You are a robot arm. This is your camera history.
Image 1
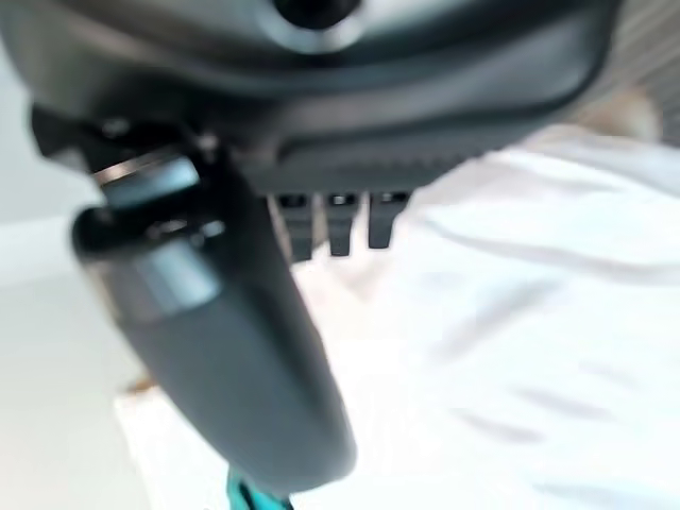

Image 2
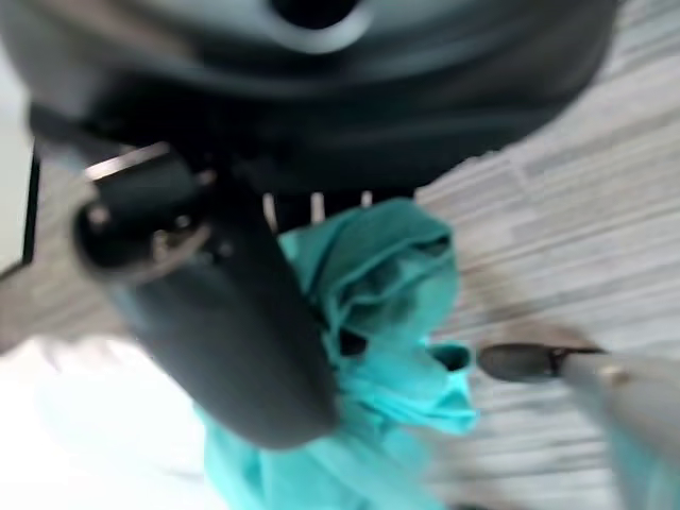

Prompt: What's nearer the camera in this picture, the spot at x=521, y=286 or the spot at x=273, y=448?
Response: the spot at x=273, y=448

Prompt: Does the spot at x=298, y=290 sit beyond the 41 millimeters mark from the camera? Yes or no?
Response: yes

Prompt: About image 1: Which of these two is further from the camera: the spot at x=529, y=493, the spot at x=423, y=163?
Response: the spot at x=529, y=493

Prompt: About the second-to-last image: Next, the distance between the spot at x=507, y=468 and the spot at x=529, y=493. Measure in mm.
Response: approximately 19 millimeters

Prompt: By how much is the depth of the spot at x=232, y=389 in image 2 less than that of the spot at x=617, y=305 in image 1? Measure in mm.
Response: 139 millimeters

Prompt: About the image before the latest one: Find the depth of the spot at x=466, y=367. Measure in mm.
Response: approximately 197 millimeters

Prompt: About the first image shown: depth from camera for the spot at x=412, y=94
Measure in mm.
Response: approximately 48 millimeters

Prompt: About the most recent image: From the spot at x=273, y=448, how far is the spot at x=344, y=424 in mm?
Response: approximately 29 millimeters

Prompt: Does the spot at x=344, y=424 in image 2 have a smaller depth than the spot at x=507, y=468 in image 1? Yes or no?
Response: yes

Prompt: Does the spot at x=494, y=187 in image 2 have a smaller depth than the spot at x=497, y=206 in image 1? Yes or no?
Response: no

